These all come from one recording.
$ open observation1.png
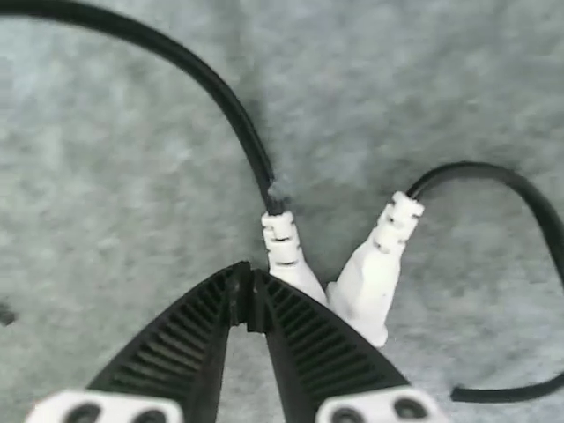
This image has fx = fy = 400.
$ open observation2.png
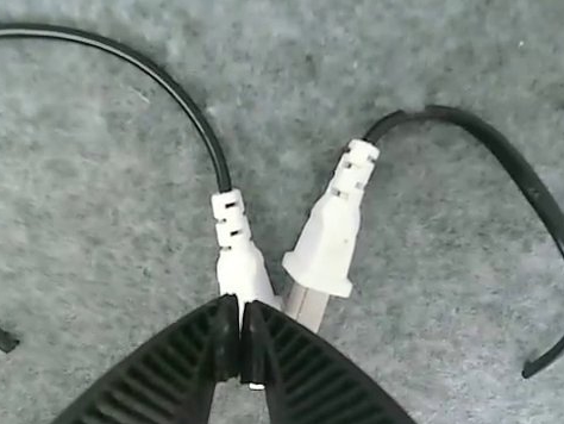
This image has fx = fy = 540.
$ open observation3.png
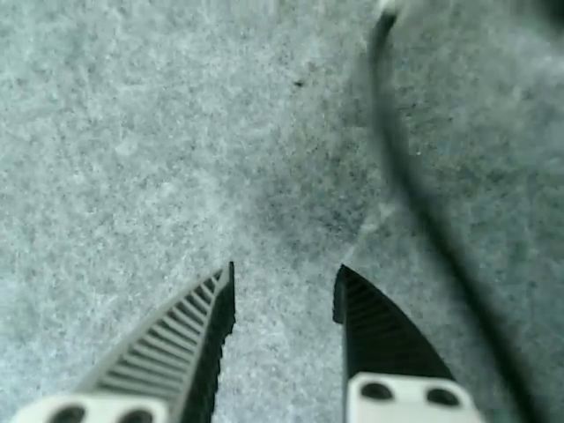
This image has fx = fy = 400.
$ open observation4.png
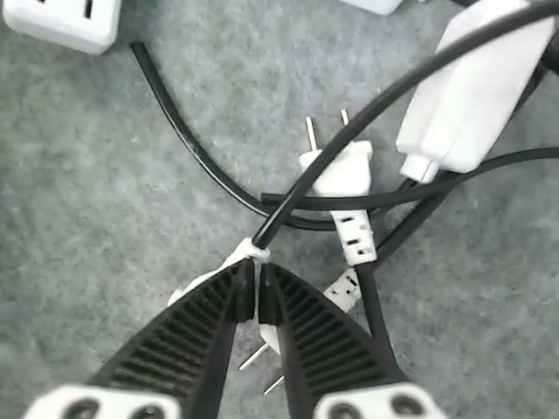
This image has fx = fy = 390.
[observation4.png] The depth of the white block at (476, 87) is 4.4 inches.
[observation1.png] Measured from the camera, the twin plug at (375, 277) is 4.2 inches away.
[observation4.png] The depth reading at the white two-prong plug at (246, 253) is 5.3 inches.
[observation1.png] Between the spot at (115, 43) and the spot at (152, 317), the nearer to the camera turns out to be the spot at (115, 43).
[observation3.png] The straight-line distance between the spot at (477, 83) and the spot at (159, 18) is 4.6 inches.
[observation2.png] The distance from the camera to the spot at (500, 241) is 6.1 inches.
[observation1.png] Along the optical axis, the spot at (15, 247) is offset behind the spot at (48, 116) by 0.8 inches.
